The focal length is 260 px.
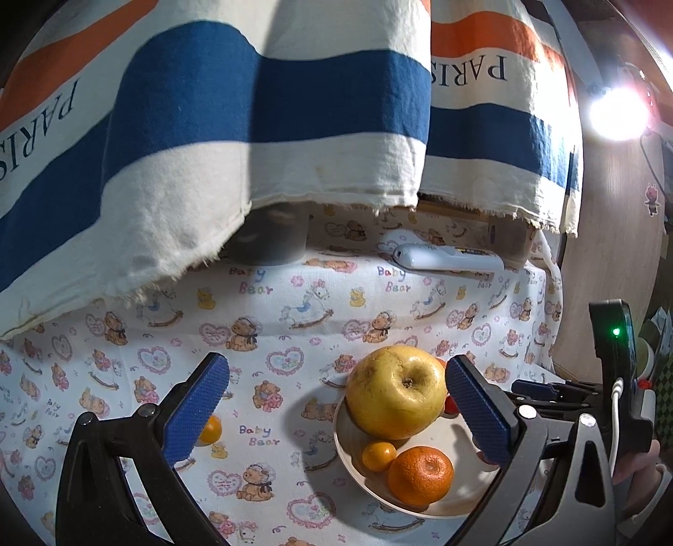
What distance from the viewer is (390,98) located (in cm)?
13.2

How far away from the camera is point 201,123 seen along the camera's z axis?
80 mm

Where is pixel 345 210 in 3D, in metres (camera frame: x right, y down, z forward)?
(0.014, -0.094, 0.340)

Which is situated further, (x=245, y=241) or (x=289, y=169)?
(x=245, y=241)

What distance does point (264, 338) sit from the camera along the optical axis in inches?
8.71

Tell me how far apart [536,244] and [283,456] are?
48.3cm

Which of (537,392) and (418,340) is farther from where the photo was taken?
(418,340)

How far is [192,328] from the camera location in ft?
0.642

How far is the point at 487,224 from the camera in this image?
360mm

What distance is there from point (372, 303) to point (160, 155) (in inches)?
8.15

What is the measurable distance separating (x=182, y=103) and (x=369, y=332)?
240 mm

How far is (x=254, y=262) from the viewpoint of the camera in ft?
0.696

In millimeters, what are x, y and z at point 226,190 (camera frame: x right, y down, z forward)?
(-51, -42, 108)

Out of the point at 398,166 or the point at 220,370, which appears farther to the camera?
the point at 398,166

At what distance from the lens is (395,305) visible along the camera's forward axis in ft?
0.819

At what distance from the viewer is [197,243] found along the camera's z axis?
9.4cm

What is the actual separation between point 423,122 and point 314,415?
0.900 feet

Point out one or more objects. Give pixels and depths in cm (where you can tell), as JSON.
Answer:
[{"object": "bright lamp", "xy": [618, 111]}, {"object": "striped towel", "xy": [253, 126], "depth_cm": 13.4}, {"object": "yellow apple", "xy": [398, 393], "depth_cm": 18.1}, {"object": "loose kumquat", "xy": [209, 429]}]
